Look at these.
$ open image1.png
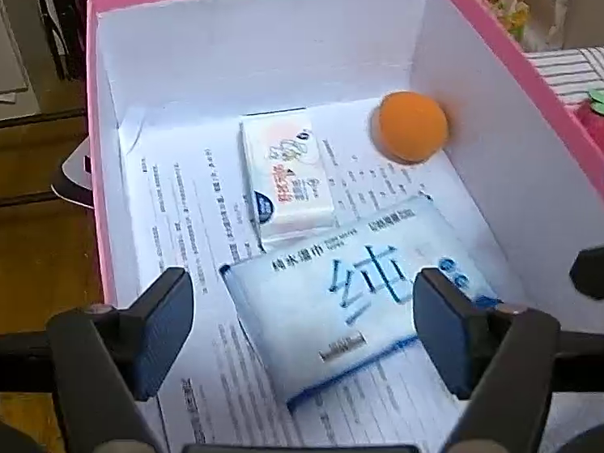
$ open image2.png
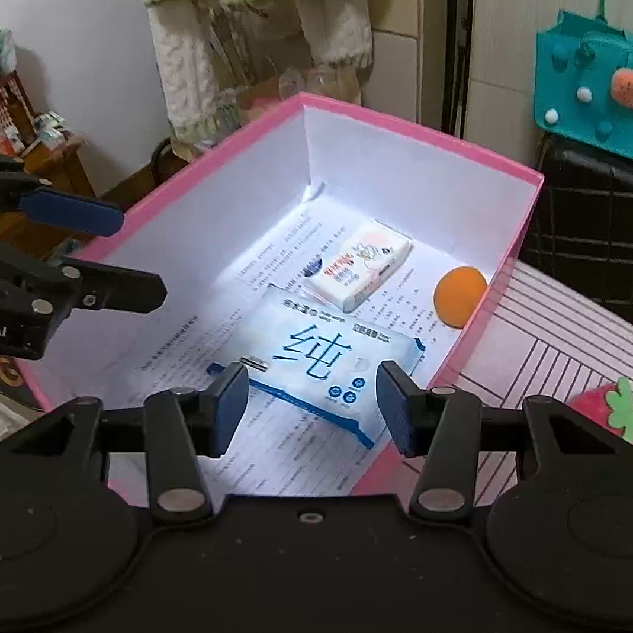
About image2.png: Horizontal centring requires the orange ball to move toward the left.
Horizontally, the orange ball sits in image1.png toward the right.
